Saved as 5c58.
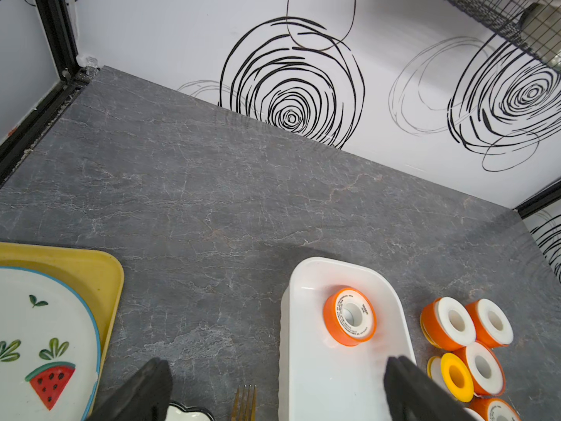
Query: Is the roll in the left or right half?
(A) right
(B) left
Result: A
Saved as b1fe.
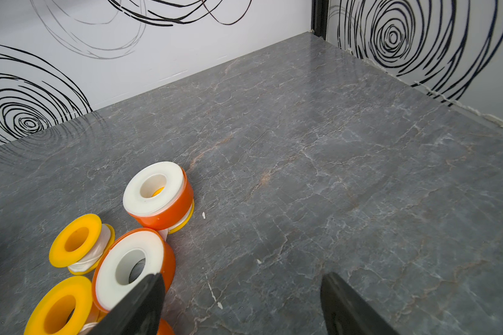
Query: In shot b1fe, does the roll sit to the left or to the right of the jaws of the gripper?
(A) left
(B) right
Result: A
